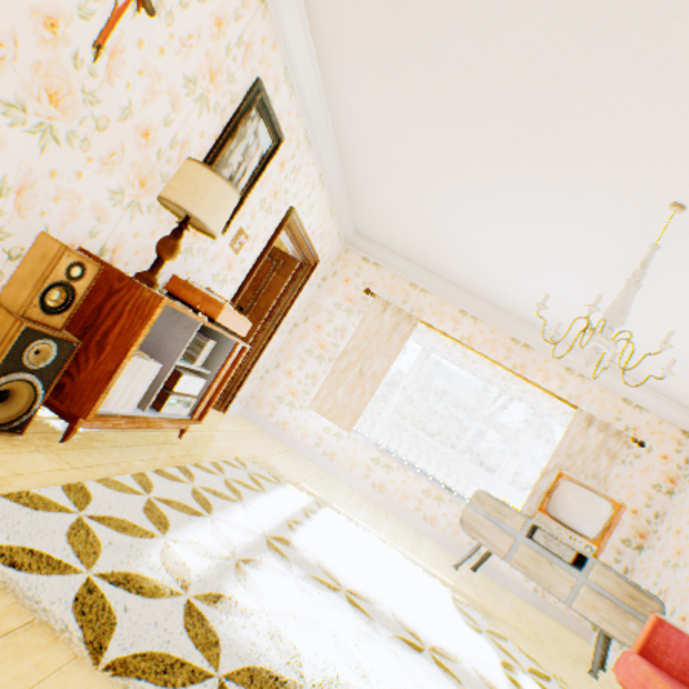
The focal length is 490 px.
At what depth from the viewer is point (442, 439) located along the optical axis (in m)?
75.3

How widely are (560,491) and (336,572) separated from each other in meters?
3.32

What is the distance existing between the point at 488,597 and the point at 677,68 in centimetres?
496

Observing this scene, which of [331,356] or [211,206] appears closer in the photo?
[211,206]

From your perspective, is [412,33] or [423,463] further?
[423,463]

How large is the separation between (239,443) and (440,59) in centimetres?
400

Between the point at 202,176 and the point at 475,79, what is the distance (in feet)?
6.06

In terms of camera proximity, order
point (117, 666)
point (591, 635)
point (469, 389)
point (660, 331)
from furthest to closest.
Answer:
point (469, 389), point (591, 635), point (660, 331), point (117, 666)

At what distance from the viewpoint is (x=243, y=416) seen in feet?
23.5

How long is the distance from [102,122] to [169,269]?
1365 mm

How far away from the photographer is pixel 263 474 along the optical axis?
4.61 meters

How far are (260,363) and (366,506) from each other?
2.42 m

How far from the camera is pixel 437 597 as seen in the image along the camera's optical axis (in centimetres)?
404

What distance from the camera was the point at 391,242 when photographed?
691cm

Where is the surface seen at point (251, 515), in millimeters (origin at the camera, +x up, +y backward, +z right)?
(-1151, -3257, -625)

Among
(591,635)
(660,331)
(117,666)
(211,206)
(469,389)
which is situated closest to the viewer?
(117,666)

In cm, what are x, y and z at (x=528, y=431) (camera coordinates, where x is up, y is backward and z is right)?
(-119, -676, 250)

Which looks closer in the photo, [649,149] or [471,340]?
[649,149]

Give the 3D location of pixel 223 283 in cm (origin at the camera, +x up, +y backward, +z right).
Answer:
(58, -473, -117)

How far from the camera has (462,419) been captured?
246ft

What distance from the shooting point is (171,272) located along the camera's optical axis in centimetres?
387

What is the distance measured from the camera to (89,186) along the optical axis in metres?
2.74

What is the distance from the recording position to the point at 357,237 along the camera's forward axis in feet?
24.1
